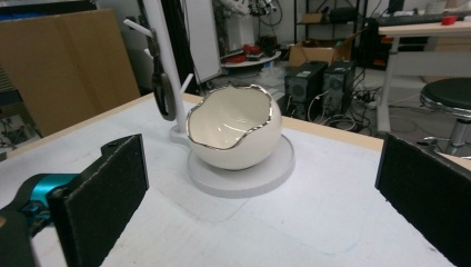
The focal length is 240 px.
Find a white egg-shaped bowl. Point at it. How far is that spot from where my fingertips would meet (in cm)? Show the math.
Where the fingertips would meet: at (254, 147), depth ~ 11.2 cm
White egg-shaped bowl: at (234, 119), depth ~ 39.3 cm
Forward = object depth - fingertip depth = 39.3 - 11.2 = 28.1 cm
Right of the fingertips ~ -0.9 cm
Down from the fingertips ~ -2.8 cm
Distance = sqrt(forward**2 + right**2 + down**2) = sqrt(28.1**2 + (-0.9)**2 + (-2.8)**2) = 28.3 cm
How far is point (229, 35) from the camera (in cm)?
317.6
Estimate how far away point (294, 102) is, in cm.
169.1
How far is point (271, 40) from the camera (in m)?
3.34
